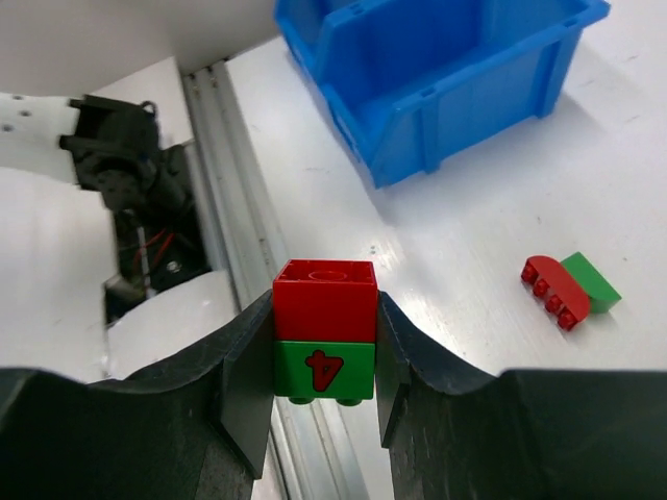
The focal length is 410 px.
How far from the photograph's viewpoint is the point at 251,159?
1.673 ft

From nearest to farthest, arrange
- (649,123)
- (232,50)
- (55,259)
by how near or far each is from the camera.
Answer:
(649,123), (55,259), (232,50)

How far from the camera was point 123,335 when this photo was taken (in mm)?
432

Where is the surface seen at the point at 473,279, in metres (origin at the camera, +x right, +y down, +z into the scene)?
(0.120, 0.030, 0.376)

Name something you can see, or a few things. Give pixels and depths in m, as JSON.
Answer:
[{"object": "joined lego", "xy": [324, 342], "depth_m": 0.124}, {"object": "red-and-green brick", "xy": [568, 290], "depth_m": 0.321}]

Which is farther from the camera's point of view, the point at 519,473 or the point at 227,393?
the point at 227,393

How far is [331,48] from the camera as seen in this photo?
42.6 cm

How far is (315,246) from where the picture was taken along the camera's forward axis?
0.431 m

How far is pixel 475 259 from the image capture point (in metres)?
0.384

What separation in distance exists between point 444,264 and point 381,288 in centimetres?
6.4

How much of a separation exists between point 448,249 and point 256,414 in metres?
0.319

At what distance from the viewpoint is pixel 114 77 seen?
0.632 metres

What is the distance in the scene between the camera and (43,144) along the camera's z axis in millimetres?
345

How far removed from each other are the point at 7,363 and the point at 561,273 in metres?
0.573

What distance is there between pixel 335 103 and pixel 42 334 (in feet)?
1.374

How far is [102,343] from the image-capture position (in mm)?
435

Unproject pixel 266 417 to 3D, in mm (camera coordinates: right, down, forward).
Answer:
(-21, 48, 115)

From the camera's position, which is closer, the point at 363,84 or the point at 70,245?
the point at 363,84
